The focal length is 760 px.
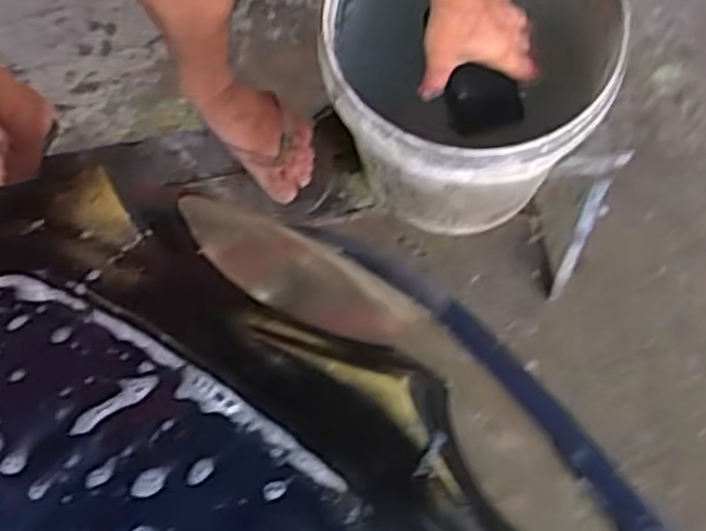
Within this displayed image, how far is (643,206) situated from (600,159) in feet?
1.66

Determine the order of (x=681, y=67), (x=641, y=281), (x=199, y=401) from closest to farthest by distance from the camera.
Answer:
(x=199, y=401) → (x=641, y=281) → (x=681, y=67)

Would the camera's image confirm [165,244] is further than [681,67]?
No

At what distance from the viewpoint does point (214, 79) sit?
1.01 m

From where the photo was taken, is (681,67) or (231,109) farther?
(681,67)

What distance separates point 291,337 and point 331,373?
2.9 centimetres

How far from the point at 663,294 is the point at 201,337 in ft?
4.20

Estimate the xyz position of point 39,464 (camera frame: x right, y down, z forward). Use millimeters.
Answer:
(-127, 80, 324)

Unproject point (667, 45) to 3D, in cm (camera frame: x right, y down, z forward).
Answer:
(70.4, -49.1, 165.3)

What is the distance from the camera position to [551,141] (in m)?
0.70

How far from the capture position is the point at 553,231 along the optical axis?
1504 millimetres

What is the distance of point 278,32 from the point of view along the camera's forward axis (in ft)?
5.54

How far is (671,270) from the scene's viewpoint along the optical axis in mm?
1469

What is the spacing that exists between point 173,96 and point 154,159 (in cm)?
62.5

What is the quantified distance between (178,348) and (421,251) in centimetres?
118.8

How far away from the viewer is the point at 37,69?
68.08 inches

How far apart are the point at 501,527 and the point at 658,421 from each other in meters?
1.22

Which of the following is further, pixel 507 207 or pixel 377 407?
pixel 507 207

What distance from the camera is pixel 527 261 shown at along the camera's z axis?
149.3 cm

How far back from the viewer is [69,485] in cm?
32.2

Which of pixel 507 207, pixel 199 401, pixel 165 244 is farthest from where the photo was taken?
pixel 507 207

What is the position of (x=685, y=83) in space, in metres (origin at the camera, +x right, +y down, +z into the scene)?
(0.722, -0.393, 1.603)

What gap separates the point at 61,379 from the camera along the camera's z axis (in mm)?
344
